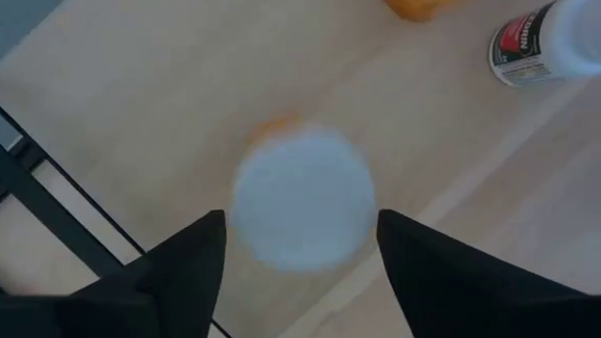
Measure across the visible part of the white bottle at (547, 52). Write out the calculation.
Actual size ≈ 3.2 cm
Opposite edges: (541, 7), (552, 81)
Apparent size = sqrt((552 - 541)^2 + (81 - 7)^2) = 75 px
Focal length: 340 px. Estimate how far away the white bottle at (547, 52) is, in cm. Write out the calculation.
Depth = focal length * actual size / apparent size = 340 * 3.2 / 75 = 14.5 cm
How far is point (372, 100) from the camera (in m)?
0.16
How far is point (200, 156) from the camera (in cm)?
15.8
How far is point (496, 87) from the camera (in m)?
0.16
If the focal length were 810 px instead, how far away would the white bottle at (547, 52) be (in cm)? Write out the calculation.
Depth = focal length * actual size / apparent size = 810 * 3.2 / 75 = 34.6 cm
